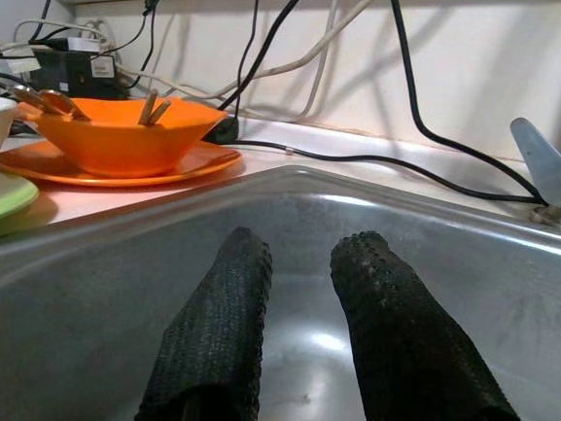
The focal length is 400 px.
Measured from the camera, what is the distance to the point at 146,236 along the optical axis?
0.278m

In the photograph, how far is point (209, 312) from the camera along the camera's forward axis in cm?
6.6

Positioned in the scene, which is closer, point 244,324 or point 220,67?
point 244,324

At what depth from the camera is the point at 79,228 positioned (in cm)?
25.6

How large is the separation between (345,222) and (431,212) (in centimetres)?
7.6

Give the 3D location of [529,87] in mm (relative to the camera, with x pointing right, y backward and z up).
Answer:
(231, -363, 114)

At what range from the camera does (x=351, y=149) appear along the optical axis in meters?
0.474

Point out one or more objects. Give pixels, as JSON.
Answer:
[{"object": "orange bowl", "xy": [124, 131]}]

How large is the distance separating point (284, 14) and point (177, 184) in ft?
0.676

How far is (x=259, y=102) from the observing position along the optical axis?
1.835 feet

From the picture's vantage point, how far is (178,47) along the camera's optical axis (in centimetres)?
63.5

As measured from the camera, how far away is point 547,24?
0.344m

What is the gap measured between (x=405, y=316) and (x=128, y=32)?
0.780 metres

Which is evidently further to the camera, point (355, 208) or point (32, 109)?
point (355, 208)

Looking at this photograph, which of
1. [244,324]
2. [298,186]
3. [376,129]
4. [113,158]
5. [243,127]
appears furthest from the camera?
[243,127]

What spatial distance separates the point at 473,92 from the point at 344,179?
154 millimetres

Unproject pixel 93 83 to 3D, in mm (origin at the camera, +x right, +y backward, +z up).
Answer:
(-317, -659, 216)

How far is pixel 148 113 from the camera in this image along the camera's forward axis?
0.303m
